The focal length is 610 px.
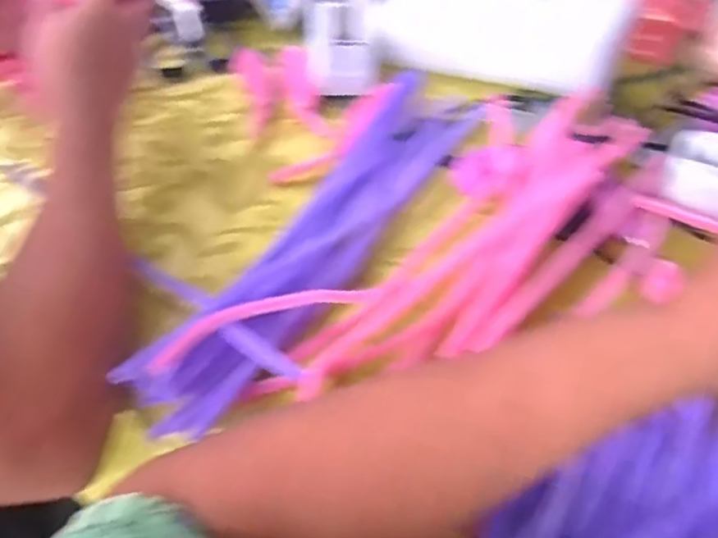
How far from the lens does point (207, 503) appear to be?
0.24 meters

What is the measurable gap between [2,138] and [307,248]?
298mm

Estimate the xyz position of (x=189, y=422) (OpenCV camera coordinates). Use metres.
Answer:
(-0.085, 0.077, 0.305)

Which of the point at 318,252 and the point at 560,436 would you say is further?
the point at 318,252

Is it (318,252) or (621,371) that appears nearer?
(621,371)

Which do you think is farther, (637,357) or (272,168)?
(272,168)

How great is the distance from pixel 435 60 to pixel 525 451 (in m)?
0.34

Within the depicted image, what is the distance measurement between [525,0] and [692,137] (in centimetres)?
16.4

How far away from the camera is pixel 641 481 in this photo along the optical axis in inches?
11.62

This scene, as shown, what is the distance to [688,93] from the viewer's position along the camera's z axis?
0.49 meters

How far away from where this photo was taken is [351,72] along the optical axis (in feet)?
1.63

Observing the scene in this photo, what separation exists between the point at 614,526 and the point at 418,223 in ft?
0.64

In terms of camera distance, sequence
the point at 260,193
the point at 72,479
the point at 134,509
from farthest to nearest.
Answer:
the point at 260,193 → the point at 72,479 → the point at 134,509

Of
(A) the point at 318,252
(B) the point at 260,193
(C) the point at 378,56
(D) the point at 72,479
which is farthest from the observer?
(C) the point at 378,56

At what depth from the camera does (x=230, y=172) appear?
45.2 centimetres

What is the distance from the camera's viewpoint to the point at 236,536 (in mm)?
237

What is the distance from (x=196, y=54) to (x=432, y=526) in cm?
43.0

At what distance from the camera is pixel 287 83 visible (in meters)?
0.50

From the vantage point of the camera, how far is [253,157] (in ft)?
1.53

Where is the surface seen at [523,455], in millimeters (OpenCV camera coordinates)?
(66, 75, 242)

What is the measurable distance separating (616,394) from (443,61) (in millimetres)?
327

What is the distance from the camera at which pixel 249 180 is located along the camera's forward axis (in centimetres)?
45.3

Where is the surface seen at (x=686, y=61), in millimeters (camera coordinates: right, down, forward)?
(268, -170, 497)
